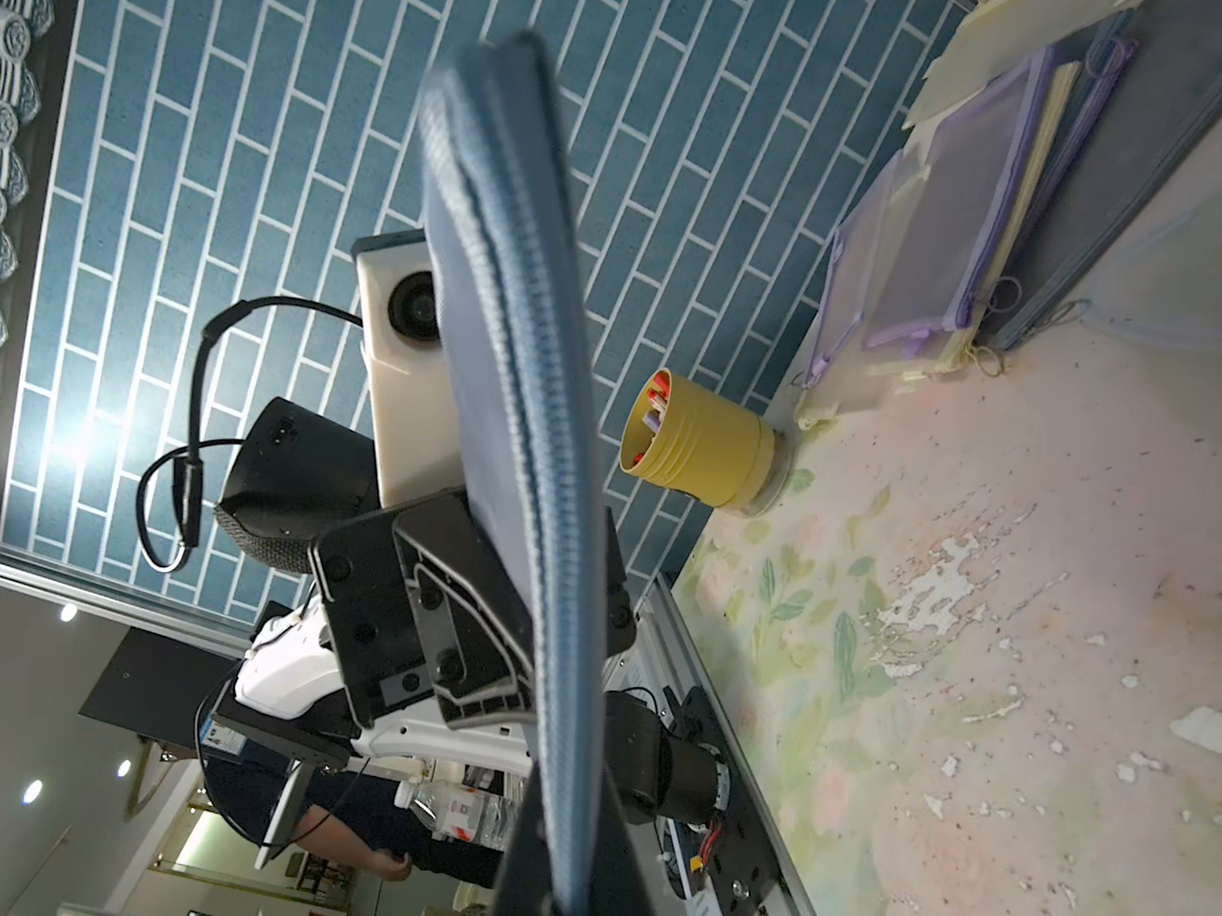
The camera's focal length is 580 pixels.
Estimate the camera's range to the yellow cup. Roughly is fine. 590 mm
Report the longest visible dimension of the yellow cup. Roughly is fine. 179 mm
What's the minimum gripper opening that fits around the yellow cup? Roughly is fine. 99 mm
